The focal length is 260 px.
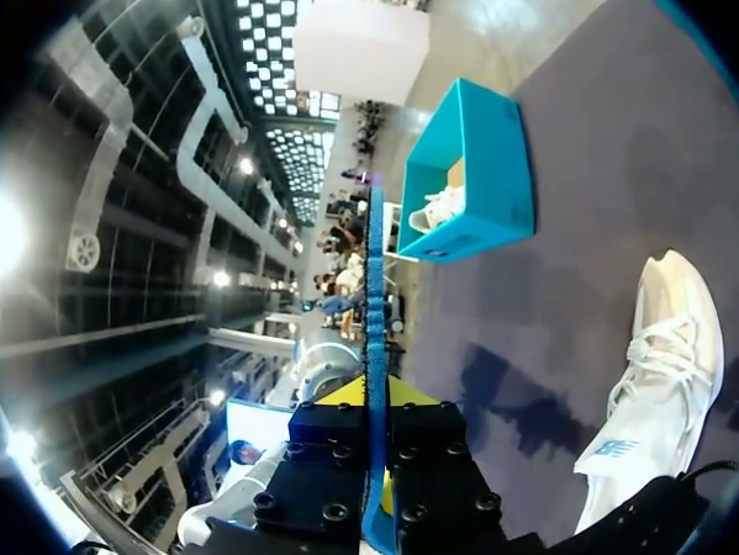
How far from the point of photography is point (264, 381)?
6902 mm

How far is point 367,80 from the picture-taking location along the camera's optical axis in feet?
14.776

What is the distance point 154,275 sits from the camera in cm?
401.1

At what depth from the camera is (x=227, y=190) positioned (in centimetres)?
619.5

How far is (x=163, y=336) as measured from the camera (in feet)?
14.115

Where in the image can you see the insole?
(375, 300)

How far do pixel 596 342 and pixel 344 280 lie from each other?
12.544ft

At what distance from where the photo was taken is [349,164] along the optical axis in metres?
6.837

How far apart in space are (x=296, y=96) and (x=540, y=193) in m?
7.562

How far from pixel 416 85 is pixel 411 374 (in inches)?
222.12

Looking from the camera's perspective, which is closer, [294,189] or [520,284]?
[520,284]

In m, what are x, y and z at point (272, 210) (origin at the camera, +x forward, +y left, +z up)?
(7.913, 3.205, 2.208)

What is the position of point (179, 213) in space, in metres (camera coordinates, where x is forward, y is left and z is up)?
(4.537, 4.250, 1.429)

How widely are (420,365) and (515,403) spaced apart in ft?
1.493

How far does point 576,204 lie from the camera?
263mm

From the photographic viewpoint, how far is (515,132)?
365 millimetres

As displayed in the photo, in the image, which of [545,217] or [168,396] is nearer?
[545,217]

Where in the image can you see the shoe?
(660, 348)

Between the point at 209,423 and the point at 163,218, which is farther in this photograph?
the point at 209,423
